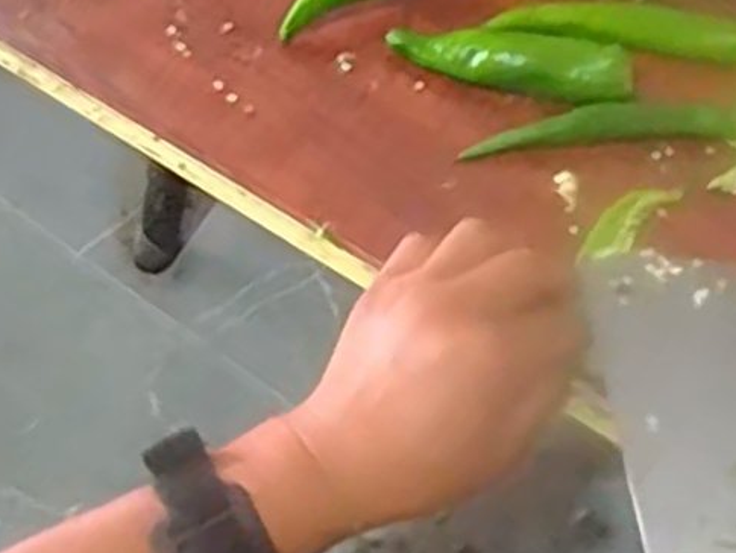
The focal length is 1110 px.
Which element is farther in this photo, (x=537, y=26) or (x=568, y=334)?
(x=537, y=26)

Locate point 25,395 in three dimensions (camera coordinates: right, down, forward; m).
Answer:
(-0.383, 0.133, 1.239)

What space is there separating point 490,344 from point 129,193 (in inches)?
38.07

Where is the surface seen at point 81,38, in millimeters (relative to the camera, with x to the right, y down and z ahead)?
(-138, -114, 533)

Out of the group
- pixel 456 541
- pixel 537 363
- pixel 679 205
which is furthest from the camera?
pixel 456 541

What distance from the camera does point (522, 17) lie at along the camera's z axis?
520 millimetres

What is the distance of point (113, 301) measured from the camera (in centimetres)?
128.3

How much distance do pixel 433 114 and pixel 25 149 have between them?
3.073 ft

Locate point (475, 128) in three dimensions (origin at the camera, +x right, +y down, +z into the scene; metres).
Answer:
(0.050, -0.068, 0.509)

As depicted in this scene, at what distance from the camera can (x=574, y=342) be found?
0.425 metres

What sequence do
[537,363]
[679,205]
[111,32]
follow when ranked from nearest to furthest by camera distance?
1. [537,363]
2. [679,205]
3. [111,32]

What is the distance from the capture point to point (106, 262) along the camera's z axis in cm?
129.2

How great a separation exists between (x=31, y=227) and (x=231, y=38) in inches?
33.00

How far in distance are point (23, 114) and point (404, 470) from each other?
1075mm

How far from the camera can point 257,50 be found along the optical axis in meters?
0.529

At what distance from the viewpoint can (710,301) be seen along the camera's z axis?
45.7 cm

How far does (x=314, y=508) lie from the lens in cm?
39.8

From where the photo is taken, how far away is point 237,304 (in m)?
1.275

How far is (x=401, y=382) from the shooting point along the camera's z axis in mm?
405

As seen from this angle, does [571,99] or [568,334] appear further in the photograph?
[571,99]

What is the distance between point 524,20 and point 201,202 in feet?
2.750

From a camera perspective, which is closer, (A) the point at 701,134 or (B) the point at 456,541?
(A) the point at 701,134

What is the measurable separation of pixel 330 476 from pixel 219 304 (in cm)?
89.1
